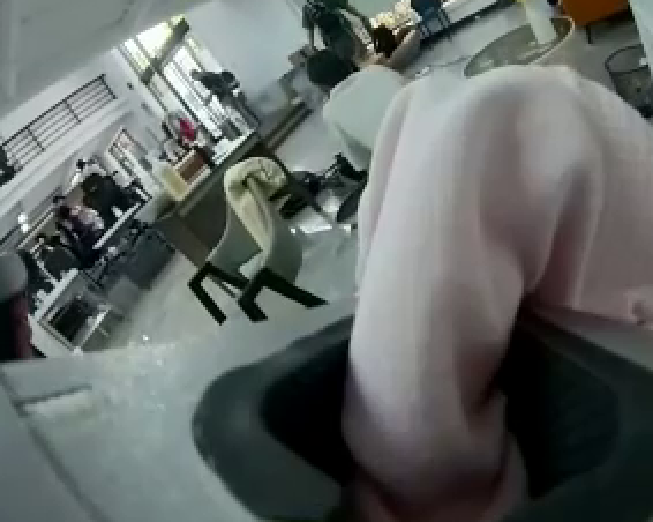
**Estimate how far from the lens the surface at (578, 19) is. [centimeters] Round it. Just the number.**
148

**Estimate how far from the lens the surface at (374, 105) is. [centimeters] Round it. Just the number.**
133

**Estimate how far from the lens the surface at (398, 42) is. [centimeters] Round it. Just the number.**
411

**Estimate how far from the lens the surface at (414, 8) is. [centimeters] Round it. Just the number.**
384

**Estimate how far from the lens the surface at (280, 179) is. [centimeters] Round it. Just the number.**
118

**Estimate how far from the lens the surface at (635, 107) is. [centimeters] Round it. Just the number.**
98

